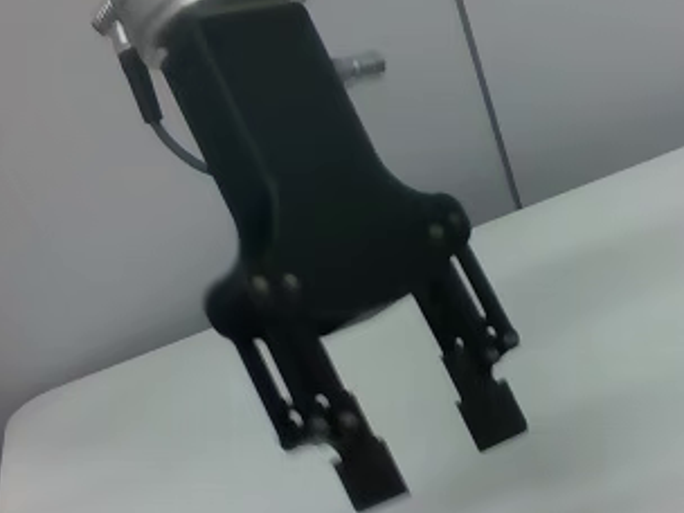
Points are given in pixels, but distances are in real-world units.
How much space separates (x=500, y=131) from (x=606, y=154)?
7.0 cm

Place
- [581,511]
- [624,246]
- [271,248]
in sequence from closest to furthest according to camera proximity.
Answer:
[271,248]
[581,511]
[624,246]

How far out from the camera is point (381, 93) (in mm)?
800

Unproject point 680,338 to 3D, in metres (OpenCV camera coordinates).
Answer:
(0.150, 0.036, 0.599)

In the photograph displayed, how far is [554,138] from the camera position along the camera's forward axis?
0.827 m

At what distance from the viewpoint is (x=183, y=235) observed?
0.790 m

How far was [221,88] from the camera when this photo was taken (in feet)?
1.349

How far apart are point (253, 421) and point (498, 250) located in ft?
0.578

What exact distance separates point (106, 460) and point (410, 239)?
0.315m

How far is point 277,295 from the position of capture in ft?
1.303

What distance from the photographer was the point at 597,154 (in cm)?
83.6

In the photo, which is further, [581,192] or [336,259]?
[581,192]

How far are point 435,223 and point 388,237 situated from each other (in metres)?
0.018

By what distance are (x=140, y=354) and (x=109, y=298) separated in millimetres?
38

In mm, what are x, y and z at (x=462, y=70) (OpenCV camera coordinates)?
(71, -108, 806)

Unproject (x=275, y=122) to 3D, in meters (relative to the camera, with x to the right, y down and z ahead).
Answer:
(-0.020, -0.040, 0.414)

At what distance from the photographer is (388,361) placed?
67.5 centimetres

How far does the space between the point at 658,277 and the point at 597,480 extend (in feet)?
0.536

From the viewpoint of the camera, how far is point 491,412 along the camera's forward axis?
0.452 metres

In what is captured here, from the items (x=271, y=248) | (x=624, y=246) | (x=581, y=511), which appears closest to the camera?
(x=271, y=248)

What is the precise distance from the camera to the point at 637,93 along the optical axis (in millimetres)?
827

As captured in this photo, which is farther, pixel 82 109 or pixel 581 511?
pixel 82 109
